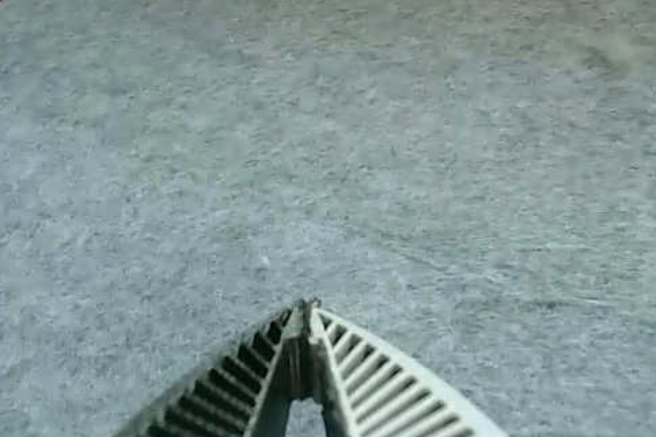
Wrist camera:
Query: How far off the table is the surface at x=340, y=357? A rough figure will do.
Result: Its height is 92 mm.
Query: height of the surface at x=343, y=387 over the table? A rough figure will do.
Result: It's 99 mm up.
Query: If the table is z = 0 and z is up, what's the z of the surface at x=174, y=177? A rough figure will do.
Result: Its height is 0 mm.
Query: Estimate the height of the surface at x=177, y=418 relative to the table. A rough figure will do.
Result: It's 108 mm up.
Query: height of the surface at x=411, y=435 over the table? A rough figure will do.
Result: It's 104 mm up.
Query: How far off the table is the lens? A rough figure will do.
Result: It's 195 mm up.
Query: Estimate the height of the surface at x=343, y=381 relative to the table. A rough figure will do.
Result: It's 97 mm up.
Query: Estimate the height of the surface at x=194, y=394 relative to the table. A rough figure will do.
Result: It's 105 mm up.
